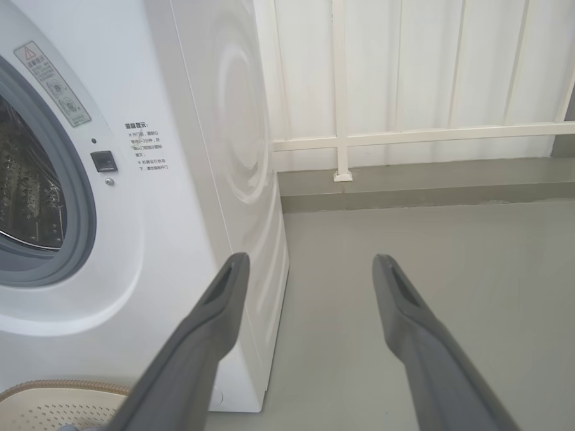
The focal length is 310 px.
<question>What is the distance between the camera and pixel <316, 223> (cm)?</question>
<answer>about 111.0 centimetres</answer>
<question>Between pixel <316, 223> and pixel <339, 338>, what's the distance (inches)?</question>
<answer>about 20.2 inches</answer>
